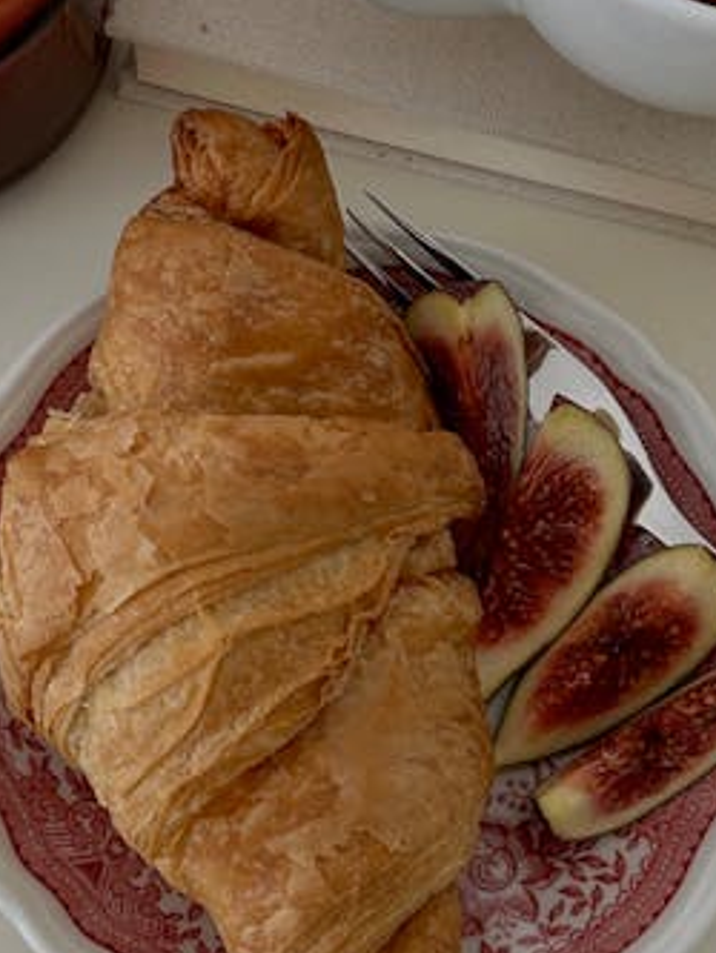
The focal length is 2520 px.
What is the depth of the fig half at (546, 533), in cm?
43.7
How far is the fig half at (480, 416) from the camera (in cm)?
44.1
